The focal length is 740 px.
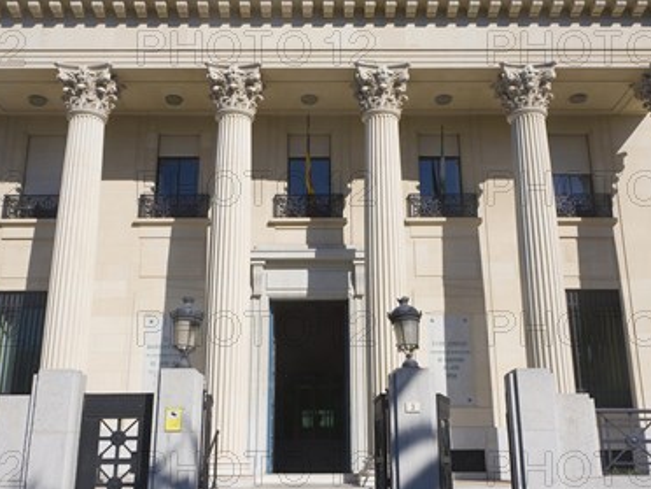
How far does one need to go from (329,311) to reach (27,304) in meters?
8.54

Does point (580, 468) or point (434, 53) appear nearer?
point (580, 468)

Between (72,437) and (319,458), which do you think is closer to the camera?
(72,437)

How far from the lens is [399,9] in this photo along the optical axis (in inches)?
760

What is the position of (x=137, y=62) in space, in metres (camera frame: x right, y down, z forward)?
(-4.92, -4.76, 19.11)

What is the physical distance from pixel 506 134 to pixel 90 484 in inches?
649

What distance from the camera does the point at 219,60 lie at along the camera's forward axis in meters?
19.1

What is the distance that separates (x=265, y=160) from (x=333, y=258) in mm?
3660

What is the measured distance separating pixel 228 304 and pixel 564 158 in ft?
36.6

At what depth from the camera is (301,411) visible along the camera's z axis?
21.8 metres

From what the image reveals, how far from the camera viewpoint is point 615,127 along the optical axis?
2199 cm

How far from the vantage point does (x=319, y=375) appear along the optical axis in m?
22.3

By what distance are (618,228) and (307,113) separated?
9.53 meters

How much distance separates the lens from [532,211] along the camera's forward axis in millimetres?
18343

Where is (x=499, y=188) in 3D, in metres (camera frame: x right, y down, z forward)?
(5.05, -1.63, 21.49)

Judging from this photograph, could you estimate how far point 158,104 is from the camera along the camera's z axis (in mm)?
21292

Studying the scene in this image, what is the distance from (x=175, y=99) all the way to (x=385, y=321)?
9033 mm

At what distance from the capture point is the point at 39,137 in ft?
71.4

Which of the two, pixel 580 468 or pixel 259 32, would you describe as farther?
pixel 259 32

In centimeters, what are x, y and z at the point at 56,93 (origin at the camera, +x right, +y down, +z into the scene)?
(-755, -423, 2049)

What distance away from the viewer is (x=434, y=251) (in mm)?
20847
